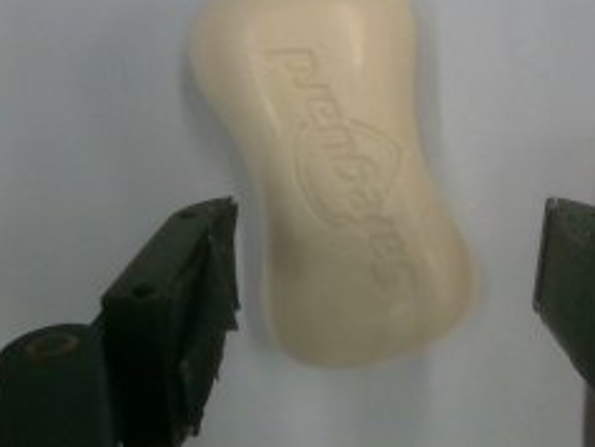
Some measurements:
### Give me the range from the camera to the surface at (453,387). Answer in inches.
approximately 6.2 in

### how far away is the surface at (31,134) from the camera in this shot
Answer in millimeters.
approximately 140 mm

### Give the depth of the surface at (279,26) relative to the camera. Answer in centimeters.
approximately 11.8 cm

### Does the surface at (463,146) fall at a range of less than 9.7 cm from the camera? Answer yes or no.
no

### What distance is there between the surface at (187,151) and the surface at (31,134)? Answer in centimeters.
approximately 3.8 cm

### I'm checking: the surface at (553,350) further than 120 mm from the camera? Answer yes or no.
yes

